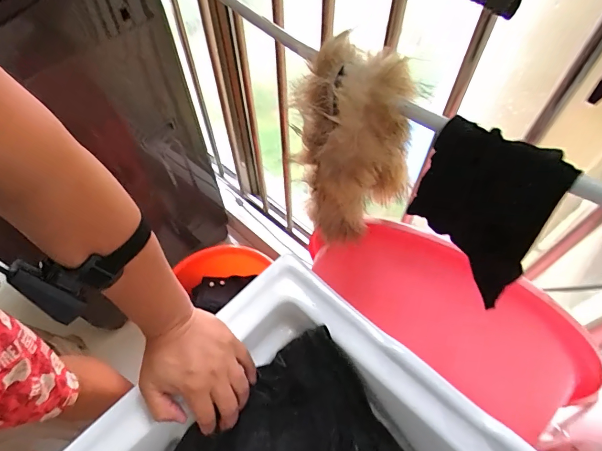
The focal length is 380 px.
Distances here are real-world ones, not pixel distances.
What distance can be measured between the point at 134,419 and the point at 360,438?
0.873 feet

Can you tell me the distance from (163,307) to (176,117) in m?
0.99

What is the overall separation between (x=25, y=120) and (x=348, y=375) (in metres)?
0.42

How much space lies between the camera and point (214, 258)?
1.04 metres

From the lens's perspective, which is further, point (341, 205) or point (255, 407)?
point (341, 205)

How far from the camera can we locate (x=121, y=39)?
1089 millimetres

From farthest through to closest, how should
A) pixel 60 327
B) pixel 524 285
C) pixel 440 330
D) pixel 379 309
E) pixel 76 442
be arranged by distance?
pixel 60 327
pixel 379 309
pixel 440 330
pixel 524 285
pixel 76 442

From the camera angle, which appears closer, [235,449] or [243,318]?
[235,449]

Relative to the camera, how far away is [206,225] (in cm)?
158.0

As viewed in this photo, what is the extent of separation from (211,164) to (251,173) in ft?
0.51

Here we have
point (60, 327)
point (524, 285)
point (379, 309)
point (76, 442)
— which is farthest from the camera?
point (60, 327)

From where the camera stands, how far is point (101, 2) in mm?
1052

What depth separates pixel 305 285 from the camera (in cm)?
50.2

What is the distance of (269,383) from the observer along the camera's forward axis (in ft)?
1.53

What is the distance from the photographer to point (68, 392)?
0.67 metres

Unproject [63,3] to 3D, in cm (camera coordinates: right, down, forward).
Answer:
(-67.9, -63.7, 107.6)

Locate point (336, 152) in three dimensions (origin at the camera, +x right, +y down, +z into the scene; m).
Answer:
(0.043, -0.089, 0.456)

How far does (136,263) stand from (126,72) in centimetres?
103.0

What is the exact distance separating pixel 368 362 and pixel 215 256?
668 millimetres

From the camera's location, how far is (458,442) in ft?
1.35

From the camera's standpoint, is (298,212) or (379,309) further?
(298,212)

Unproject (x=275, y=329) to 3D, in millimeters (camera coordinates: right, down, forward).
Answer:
(-34, 140, 507)

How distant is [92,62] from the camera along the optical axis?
1.16 metres
